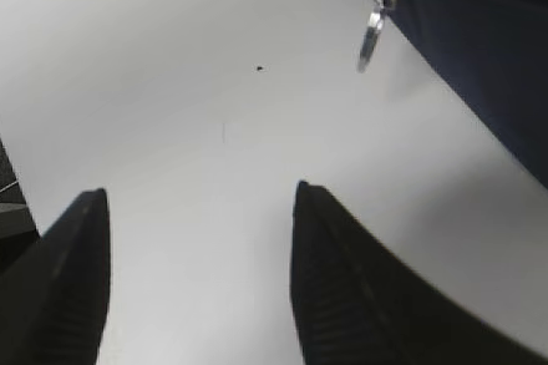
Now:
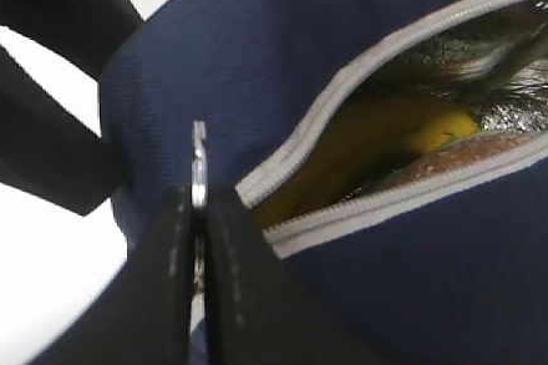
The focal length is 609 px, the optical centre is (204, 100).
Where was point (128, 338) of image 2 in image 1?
on the gripper
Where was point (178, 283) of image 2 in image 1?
on the gripper
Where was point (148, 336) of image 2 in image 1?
on the gripper
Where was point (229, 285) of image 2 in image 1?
on the gripper
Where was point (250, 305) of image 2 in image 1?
on the gripper
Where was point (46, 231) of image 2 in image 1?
out of view
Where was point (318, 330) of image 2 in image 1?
on the gripper
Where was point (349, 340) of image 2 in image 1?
on the gripper
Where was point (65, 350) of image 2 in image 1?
on the gripper
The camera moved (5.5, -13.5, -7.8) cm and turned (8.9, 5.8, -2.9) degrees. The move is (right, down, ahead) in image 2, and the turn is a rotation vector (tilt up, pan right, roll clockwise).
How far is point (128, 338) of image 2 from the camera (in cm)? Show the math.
In image 1: it moves with the camera, so can't triangulate
Depth by eye ≈ 7.1 cm
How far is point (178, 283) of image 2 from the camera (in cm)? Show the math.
In image 1: it moves with the camera, so can't triangulate
Depth by eye ≈ 8.3 cm
